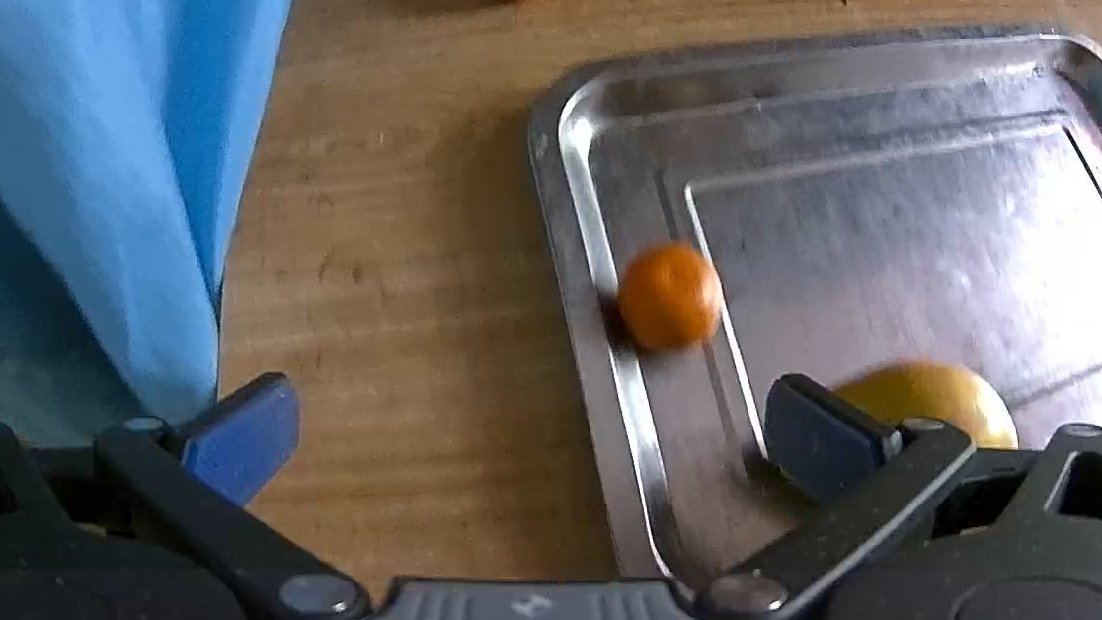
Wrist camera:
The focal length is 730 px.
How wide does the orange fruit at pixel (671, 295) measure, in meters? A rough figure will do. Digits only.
0.03
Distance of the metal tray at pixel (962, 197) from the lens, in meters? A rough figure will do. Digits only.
0.26
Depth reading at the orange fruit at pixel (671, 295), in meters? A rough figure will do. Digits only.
0.21
